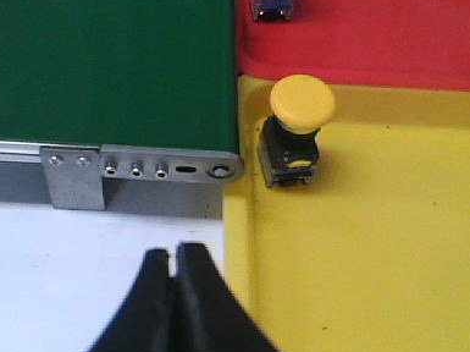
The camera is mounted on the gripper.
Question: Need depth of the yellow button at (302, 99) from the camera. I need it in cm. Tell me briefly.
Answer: The yellow button at (302, 99) sits 34 cm from the camera.

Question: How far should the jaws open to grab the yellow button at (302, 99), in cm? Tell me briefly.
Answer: Width-wise, the yellow button at (302, 99) comes in at 4 cm.

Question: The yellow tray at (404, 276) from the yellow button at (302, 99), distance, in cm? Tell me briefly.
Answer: distance from the yellow tray at (404, 276) to the yellow button at (302, 99) is roughly 12 cm

